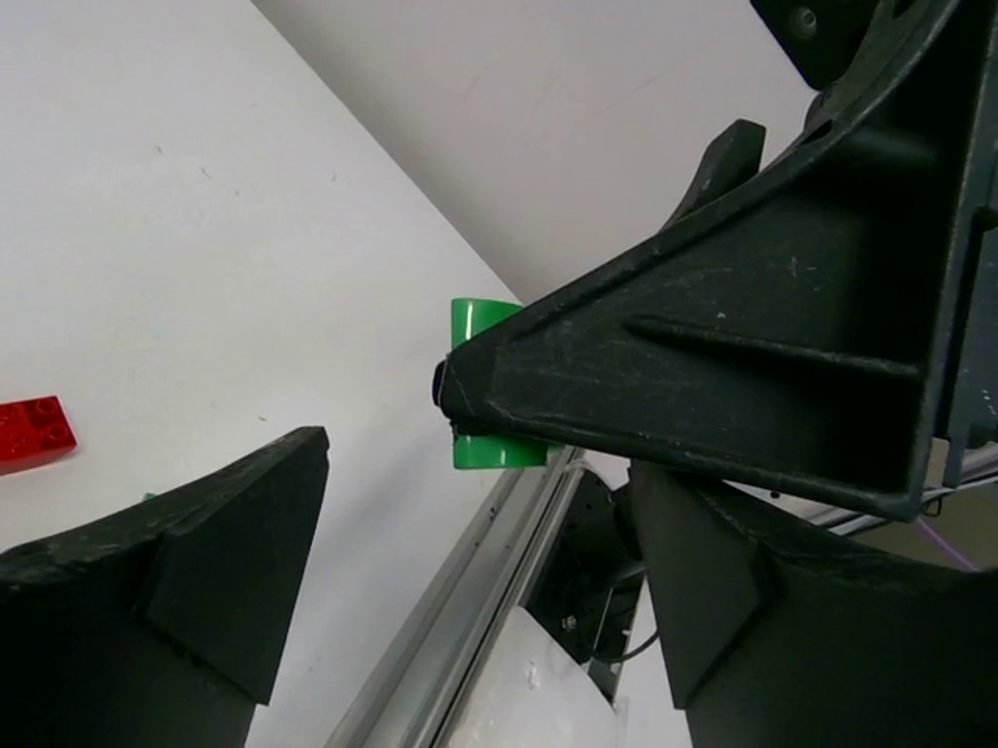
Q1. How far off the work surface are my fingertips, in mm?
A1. around 266 mm

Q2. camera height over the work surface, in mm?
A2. around 362 mm

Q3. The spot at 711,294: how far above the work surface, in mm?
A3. around 334 mm

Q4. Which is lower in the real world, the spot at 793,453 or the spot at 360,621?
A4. the spot at 360,621

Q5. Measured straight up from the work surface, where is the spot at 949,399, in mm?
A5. around 352 mm

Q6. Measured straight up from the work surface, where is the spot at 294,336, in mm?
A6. around 0 mm

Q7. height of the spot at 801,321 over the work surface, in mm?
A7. around 342 mm

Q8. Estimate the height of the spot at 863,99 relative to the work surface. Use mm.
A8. around 369 mm

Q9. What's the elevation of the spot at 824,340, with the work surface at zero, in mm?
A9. around 342 mm

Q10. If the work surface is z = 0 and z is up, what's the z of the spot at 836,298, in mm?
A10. around 348 mm

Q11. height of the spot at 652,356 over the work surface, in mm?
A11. around 321 mm

